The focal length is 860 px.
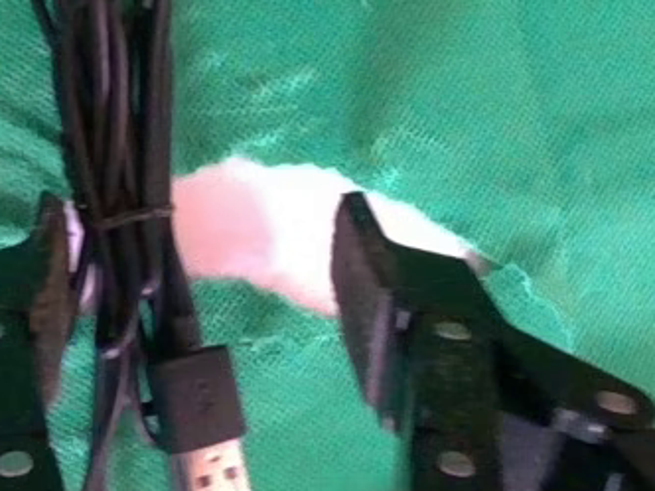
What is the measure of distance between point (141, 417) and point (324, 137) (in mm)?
67

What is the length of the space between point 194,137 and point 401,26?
50 mm

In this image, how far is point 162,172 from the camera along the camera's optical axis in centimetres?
16.0

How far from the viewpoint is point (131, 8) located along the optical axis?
0.161 meters

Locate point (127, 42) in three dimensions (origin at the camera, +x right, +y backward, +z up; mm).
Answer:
(-38, -158, 39)

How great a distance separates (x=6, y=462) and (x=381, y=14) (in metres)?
0.126

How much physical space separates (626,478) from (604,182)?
0.353 feet

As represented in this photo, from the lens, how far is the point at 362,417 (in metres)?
0.185

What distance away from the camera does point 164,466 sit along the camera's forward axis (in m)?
0.167

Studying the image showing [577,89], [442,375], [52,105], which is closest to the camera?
[442,375]

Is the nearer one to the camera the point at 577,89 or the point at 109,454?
the point at 109,454

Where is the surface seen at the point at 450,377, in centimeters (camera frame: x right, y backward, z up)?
(1.4, -11.3, -1.6)

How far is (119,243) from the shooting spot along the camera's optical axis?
0.513 ft

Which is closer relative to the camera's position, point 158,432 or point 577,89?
point 158,432

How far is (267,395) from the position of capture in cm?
17.8

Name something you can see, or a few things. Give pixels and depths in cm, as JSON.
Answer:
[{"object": "cloth", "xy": [253, 229], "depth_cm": 17.5}]

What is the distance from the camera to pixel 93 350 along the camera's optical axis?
0.538ft

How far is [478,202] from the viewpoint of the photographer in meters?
0.191
